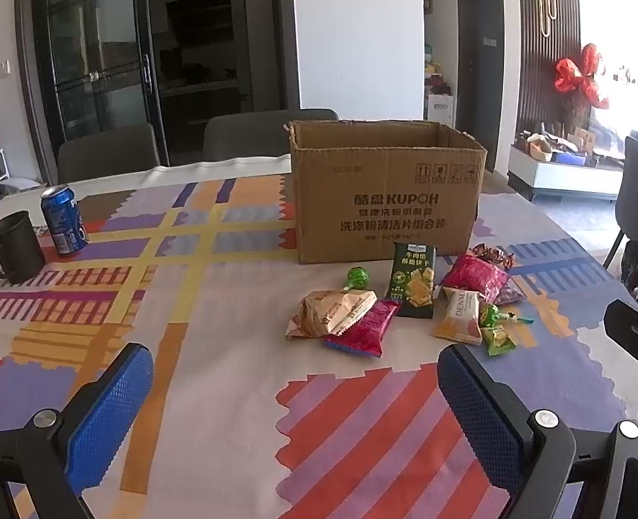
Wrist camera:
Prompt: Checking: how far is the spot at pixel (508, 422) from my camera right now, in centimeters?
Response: 6.6

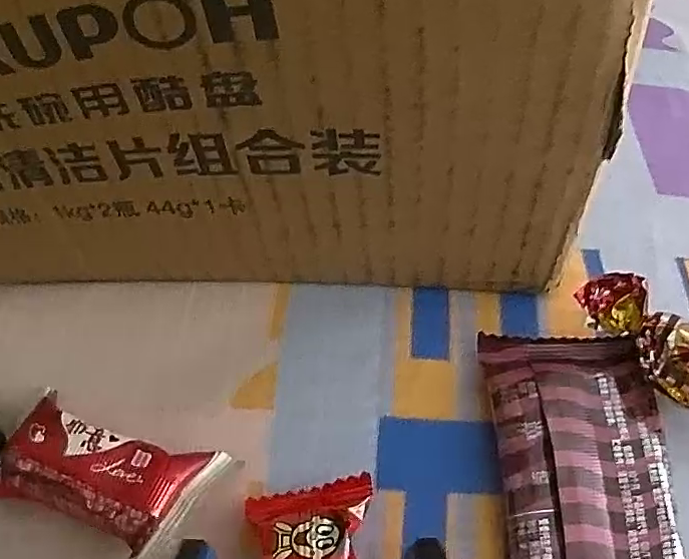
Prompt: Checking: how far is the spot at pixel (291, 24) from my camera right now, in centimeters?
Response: 9.6

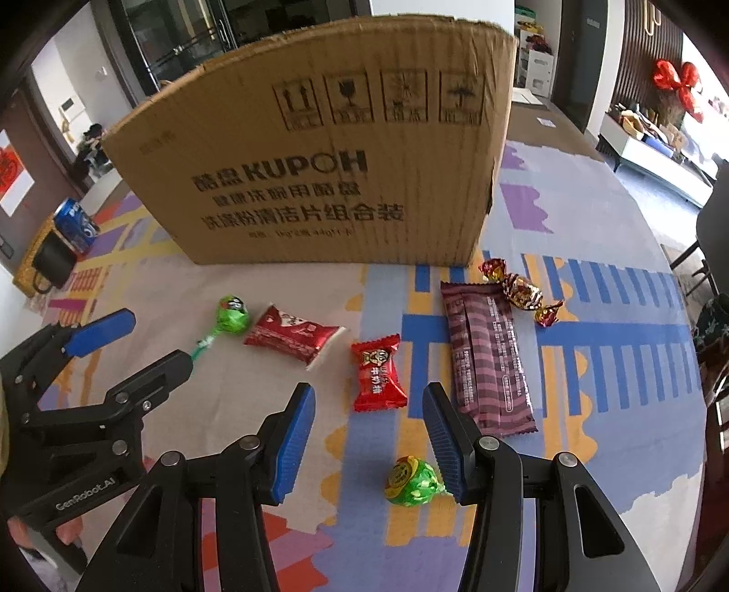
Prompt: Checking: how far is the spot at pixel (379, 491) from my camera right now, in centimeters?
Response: 12.6

